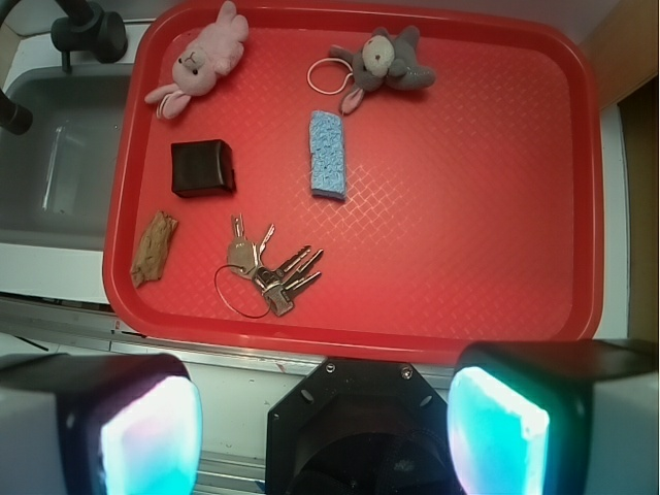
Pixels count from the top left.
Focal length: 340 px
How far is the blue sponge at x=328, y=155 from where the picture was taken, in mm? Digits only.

296

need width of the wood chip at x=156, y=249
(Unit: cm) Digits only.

2.7

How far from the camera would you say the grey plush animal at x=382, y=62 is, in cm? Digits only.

27.8

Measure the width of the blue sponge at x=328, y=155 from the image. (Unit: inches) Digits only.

1.2

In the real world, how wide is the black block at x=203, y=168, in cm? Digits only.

5.3

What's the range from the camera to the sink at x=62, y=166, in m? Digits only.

0.342

